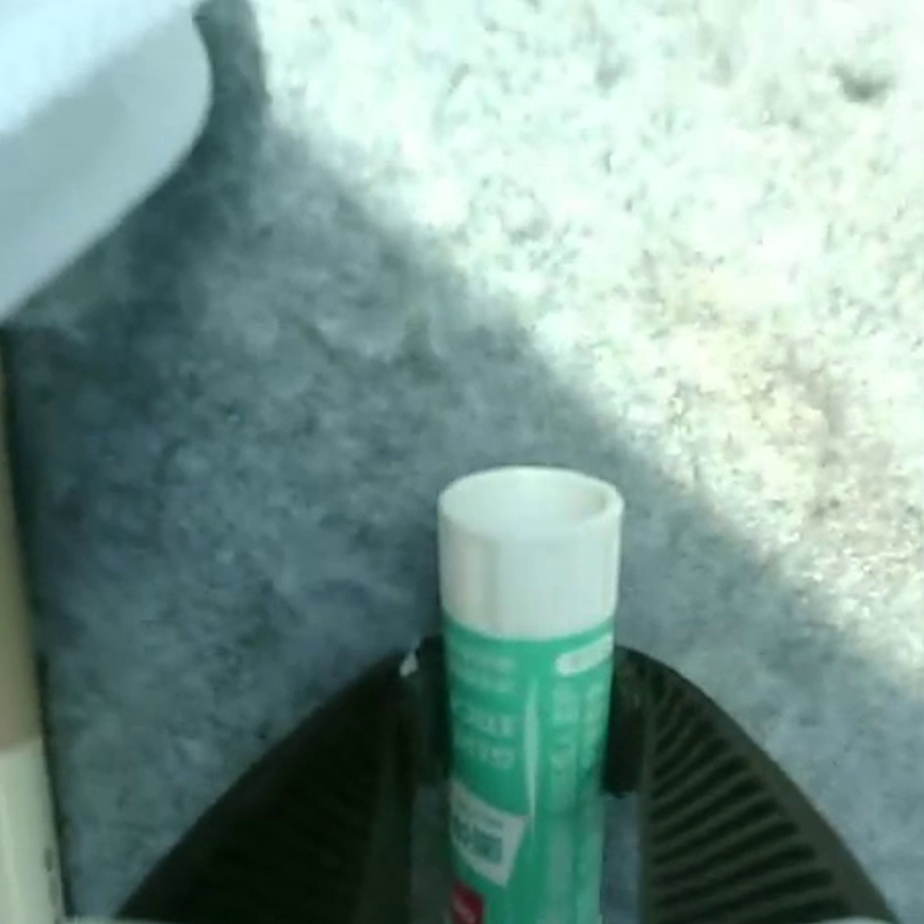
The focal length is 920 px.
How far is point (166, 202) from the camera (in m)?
0.109
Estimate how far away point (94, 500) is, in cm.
12.0
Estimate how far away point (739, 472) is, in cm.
12.1
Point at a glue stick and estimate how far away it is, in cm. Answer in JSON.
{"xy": [525, 535], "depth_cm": 9.9}
